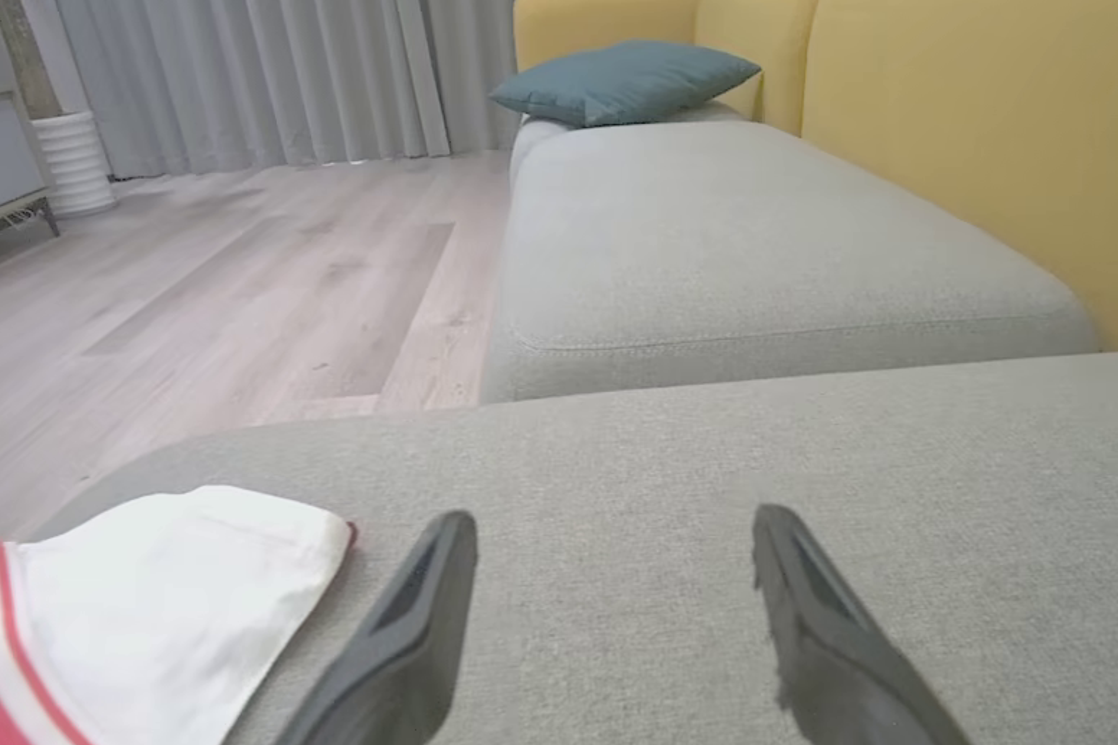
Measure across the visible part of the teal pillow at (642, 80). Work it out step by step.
True size ~ 64.9 cm
Edge pixels: (493, 92), (757, 72)
Apparent size = sqrt((757 - 493)**2 + (92 - 72)**2) = 265 px
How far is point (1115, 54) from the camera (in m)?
0.628
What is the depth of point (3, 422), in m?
1.290
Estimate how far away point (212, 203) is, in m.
2.846
